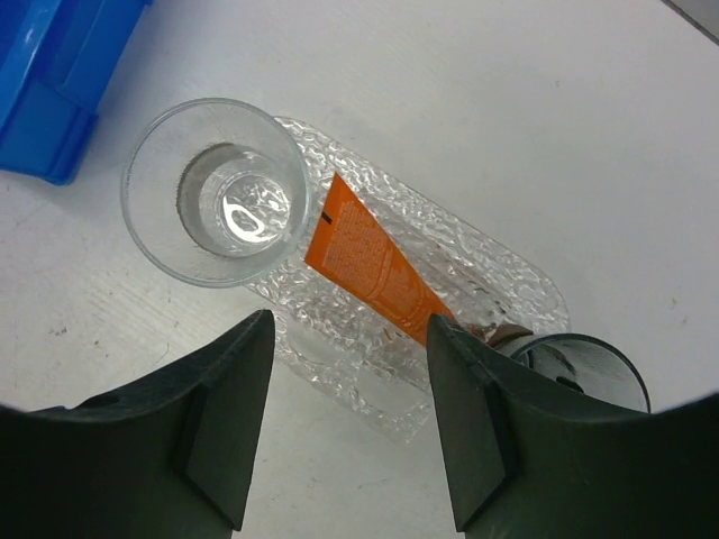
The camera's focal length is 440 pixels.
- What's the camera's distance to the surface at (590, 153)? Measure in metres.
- The camera is 0.313 m from the surface at (590, 153).
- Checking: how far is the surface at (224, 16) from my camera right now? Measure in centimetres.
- About 29.7 cm from the camera.
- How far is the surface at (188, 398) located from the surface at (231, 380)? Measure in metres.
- It's about 0.023 m.
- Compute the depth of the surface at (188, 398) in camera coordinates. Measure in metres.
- 0.077 m or so.
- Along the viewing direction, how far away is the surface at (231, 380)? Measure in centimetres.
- Somewhere near 10.0 cm.
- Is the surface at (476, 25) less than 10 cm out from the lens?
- no
